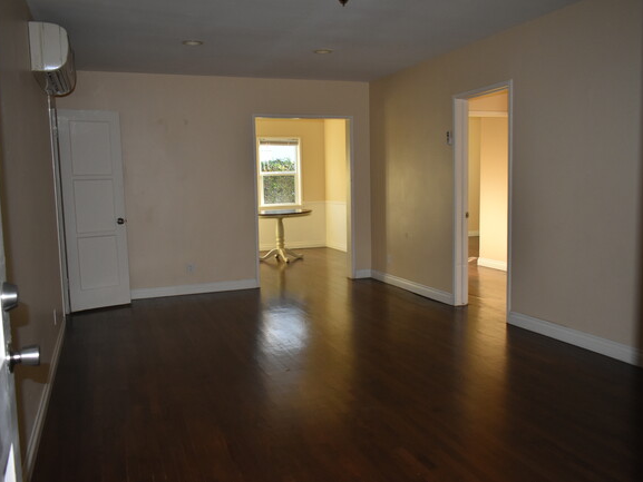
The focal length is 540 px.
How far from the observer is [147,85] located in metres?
6.13

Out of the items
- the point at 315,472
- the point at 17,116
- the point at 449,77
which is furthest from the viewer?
the point at 449,77

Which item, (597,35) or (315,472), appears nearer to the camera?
(315,472)

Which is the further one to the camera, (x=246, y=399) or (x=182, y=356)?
(x=182, y=356)

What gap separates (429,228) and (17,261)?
4.28 meters

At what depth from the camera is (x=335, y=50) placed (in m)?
5.25

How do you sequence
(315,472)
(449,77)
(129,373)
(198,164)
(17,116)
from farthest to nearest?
(198,164), (449,77), (129,373), (17,116), (315,472)

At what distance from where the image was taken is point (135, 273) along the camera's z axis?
626cm

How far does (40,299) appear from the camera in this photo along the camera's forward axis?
3390mm

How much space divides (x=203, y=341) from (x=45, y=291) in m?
1.36

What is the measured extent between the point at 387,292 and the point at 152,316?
106 inches

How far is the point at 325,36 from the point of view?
471 cm

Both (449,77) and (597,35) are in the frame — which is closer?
(597,35)

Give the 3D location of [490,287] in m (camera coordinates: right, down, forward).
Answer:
(2.03, 0.56, 6.47)

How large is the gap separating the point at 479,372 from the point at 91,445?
8.07ft

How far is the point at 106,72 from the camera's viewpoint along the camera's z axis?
592cm

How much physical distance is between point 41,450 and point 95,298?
3.25 metres

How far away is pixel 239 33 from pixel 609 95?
9.66 feet

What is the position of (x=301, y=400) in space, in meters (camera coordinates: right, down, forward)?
(-0.12, 0.97, 3.27)

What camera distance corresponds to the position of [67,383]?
3641 mm

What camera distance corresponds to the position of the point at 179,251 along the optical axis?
6439 mm

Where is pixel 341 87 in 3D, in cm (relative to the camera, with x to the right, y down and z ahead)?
(26, -200, 699)

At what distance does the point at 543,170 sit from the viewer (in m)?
4.42
